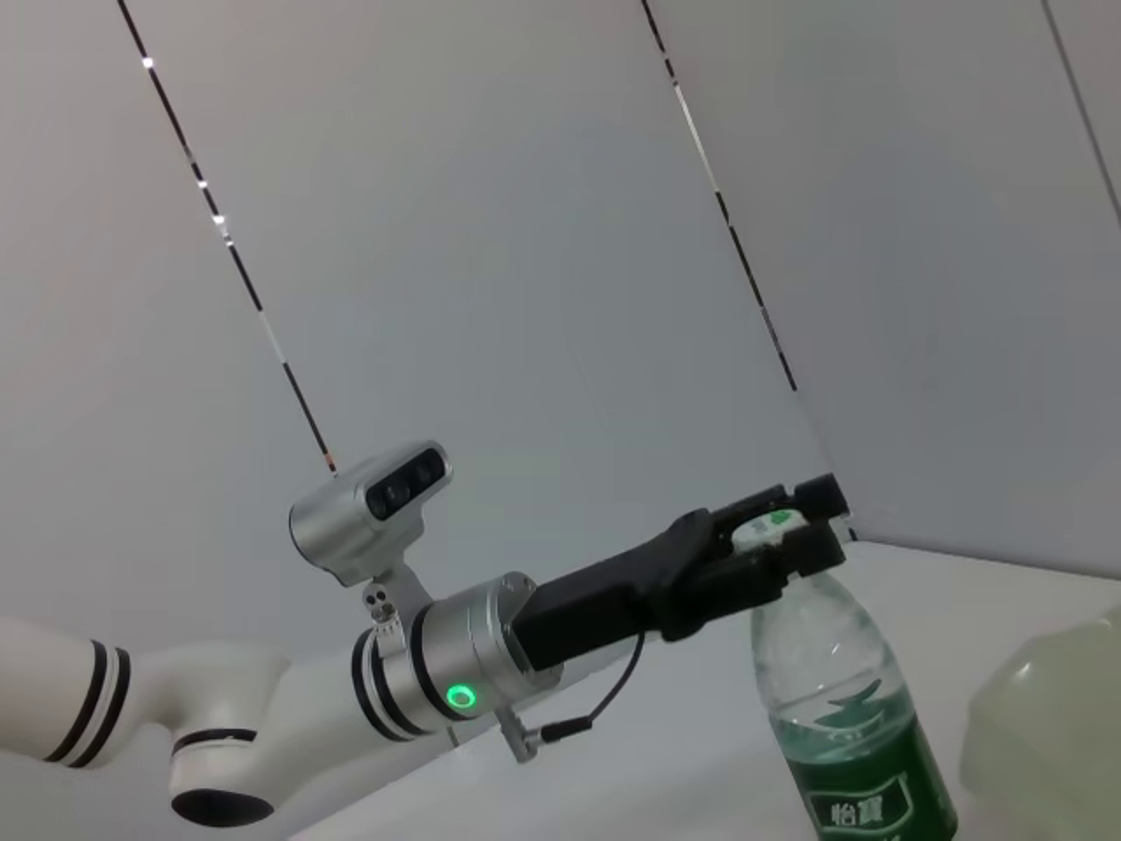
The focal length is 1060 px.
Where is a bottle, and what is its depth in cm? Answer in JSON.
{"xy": [831, 682], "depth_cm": 43.2}
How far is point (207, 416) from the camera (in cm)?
81.9
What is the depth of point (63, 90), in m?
0.781
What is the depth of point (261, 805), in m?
0.503
